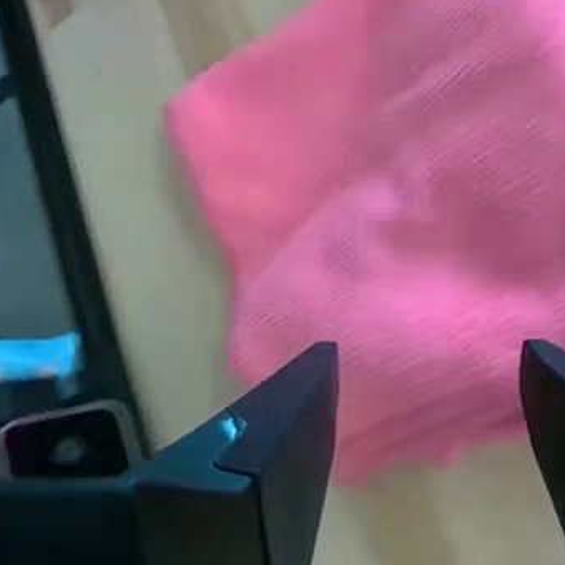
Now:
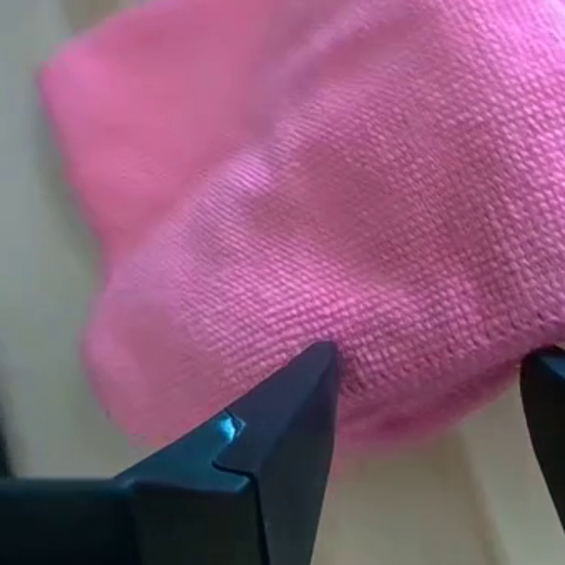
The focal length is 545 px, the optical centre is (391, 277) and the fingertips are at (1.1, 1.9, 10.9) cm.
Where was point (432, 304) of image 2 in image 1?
[557, 312]
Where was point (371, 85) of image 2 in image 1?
[491, 119]
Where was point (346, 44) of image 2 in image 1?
[461, 81]
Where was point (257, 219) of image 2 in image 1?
[388, 237]
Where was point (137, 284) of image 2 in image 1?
[271, 298]
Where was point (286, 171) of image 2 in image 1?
[414, 195]
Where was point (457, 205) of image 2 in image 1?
out of view
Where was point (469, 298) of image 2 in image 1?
out of view
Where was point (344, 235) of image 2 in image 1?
[474, 251]
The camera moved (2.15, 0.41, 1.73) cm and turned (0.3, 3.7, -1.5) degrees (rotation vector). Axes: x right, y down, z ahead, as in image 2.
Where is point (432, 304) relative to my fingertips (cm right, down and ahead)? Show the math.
In image 1: (557, 312)
Lens distortion: small
With the camera's turn undone = (557, 312) rotated by (-0.3, -3.7, 1.5) degrees = (518, 318)
Disparity in x = 518 - 432 = 86 px
Pixels from centre = 518 - 391 = 127 px
Depth = (focal length * move right - pixels from centre * move ahead) / disparity = (545 * 2.15 - 127 * 1.73) / 86 = (1171.75 - 219.71) / 86 = 952.04 / 86 = 11.1 cm
Right of the camera = (x - centre x) * depth / focal length = (432 - 391) * 11.1 / 545 = 0.8 cm
Down from the camera = (y - centre y) * depth / focal length = (304 - 277) * 11.1 / 545 = 0.5 cm
From the fingertips = (right, down, depth) - fingertips = (0.8, 0.5, 11.1) - (1.1, 1.9, 10.9) = (-0.3, -1.4, 0.2) cm
Would closing now pinch that exact spot? maybe
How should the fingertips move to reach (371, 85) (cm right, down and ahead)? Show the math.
In image 1: (491, 119)
Lens distortion: small
With the camera's turn undone = (491, 119) rotated by (-0.3, -3.7, 1.5) degrees = (459, 126)
Disparity in x = 459 - 371 = 88 px
Pixels from centre = 459 - 391 = 68 px
Depth = (focal length * move right - pixels from centre * move ahead) / disparity = (545 * 2.15 - 68 * 1.73) / 88 = (1171.75 - 117.64) / 88 = 1054.11 / 88 = 12.0 cm
Right of the camera = (x - centre x) * depth / focal length = (371 - 391) * 12.0 / 545 = -0.4 cm
Down from the camera = (y - centre y) * depth / focal length = (85 - 277) * 12.0 / 545 = -4.2 cm
From the fingertips = (right, down, depth) - fingertips = (-0.4, -4.2, 12.0) - (1.1, 1.9, 10.9) = (-1.5, -6.1, 1.1) cm
Would closing now pinch that exact spot? no
